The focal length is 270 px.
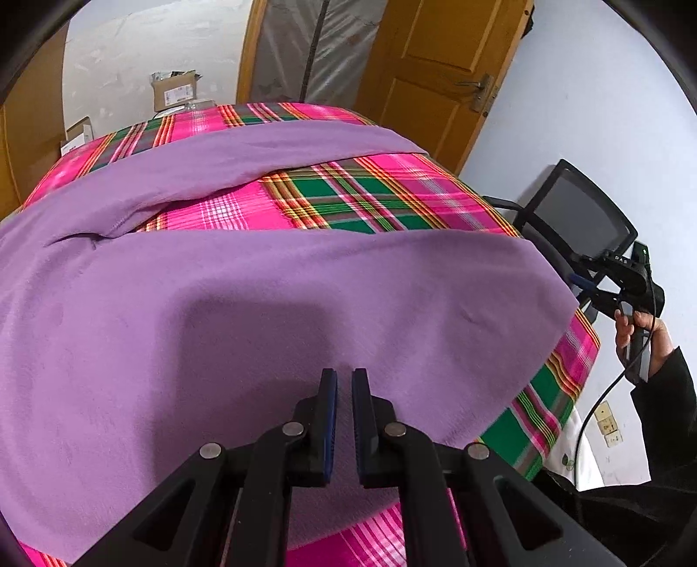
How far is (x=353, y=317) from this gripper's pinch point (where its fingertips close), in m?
0.04

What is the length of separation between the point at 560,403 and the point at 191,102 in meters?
1.38

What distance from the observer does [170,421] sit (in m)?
0.10

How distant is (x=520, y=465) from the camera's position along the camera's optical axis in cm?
12.4

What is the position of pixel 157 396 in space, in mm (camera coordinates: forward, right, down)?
(103, -94, 45)

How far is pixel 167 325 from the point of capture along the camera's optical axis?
0.13 metres

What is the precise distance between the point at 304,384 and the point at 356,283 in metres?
0.08

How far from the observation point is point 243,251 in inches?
6.75

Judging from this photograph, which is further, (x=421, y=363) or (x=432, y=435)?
(x=421, y=363)

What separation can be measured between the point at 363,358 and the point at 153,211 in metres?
0.21

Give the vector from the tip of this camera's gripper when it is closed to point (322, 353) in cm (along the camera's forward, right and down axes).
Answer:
(1.2, -1.2, -0.9)

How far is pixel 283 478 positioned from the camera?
58 millimetres

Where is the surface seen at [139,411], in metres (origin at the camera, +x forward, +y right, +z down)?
(0.095, -0.102, 0.053)

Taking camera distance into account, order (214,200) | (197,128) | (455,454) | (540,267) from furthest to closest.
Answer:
1. (197,128)
2. (540,267)
3. (214,200)
4. (455,454)

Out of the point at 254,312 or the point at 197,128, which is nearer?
the point at 254,312

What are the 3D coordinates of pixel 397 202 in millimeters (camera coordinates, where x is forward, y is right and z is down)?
(278, 58, -114)

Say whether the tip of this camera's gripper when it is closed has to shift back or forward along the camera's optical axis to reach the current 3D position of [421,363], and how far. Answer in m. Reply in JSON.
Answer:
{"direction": "forward", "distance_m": 0.024}

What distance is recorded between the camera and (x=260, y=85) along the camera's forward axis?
3.600 ft

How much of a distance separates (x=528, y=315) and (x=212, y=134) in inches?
17.92

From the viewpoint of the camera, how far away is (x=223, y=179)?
0.21m

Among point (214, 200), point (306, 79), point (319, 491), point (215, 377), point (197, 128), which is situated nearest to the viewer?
point (319, 491)

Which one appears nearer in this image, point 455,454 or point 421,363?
point 455,454

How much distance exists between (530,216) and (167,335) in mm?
1167

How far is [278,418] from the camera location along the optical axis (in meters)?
0.11

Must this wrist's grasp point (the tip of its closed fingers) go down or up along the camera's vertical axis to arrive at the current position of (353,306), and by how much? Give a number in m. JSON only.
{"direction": "up", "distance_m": 0.034}

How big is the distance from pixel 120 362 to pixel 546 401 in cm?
29.3

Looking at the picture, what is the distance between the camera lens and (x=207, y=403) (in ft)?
0.36
